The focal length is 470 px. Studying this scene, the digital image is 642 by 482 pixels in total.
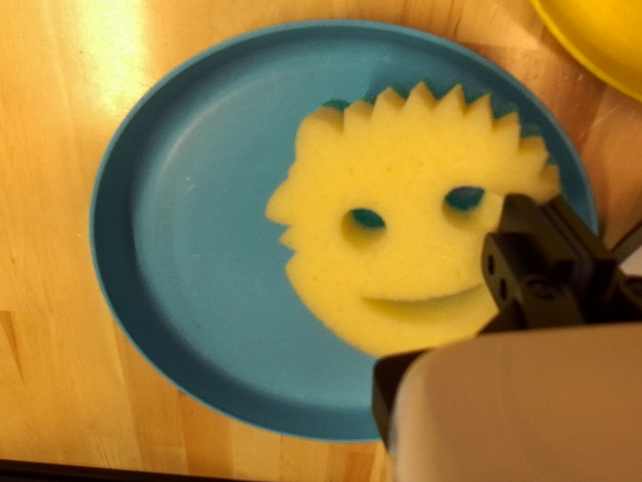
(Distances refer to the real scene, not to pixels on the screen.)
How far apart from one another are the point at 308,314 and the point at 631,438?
0.740 ft

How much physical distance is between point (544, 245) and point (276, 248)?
0.160m

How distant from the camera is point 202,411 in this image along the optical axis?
335 mm

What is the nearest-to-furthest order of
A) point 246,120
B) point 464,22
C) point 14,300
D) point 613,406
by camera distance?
point 613,406 → point 464,22 → point 246,120 → point 14,300

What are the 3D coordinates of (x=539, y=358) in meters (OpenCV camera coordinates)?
(0.034, 0.018, 0.073)

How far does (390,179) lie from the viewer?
0.151 m

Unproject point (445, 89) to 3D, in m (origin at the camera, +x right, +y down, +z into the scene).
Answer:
(0.055, -0.068, 0.208)

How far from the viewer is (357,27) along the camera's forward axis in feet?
0.592

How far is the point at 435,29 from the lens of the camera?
0.199m

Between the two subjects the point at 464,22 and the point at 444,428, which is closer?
the point at 444,428

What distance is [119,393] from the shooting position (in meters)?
0.329

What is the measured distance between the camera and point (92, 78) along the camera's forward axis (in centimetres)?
22.1

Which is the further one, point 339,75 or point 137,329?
point 137,329

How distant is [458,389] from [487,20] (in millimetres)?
178

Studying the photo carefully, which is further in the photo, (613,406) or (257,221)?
(257,221)

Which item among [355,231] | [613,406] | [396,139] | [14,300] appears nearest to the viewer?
[613,406]

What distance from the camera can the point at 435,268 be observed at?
0.530 ft

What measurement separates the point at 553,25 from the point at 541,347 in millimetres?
148

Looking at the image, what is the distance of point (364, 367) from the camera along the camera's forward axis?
0.298m

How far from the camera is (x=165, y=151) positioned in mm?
232

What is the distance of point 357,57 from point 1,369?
1.004 ft

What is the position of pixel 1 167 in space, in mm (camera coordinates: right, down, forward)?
(-162, -38, 247)

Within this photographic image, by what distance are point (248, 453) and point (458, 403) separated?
1.074 feet
